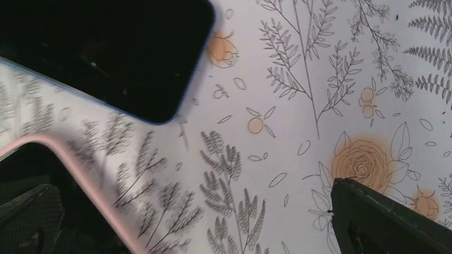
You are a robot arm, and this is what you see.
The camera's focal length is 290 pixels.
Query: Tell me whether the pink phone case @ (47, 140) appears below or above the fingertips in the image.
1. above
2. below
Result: 1. above
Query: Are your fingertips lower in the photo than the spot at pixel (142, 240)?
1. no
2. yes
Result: 1. no
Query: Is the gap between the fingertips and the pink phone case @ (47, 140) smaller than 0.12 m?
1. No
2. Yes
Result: 2. Yes
